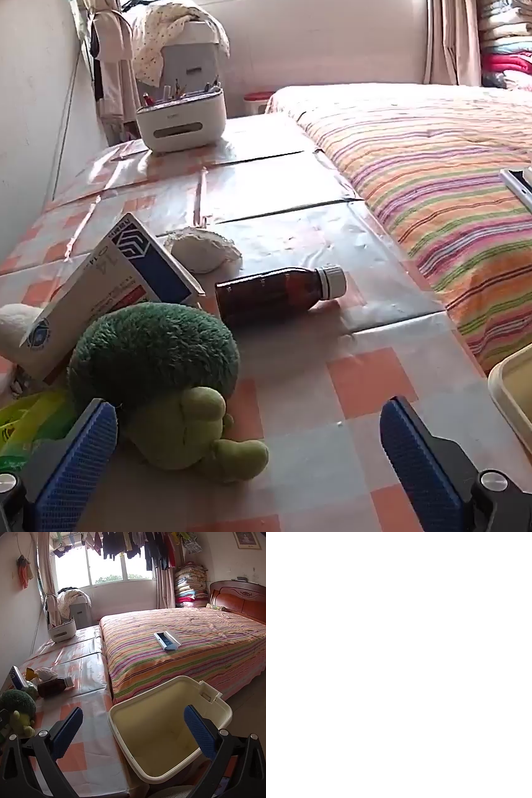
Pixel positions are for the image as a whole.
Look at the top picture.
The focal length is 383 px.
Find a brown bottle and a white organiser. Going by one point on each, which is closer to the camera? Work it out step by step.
Brown bottle: pixel (277, 292), depth ≈ 32.1 cm
White organiser: pixel (180, 121), depth ≈ 76.9 cm
Depths: 32.1 < 76.9
Answer: brown bottle
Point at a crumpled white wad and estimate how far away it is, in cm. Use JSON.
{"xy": [205, 252], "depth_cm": 38.9}
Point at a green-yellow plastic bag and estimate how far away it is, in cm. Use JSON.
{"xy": [9, 438], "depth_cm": 22.0}
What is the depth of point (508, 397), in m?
0.22
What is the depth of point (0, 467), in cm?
19.8
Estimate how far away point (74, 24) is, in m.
1.20
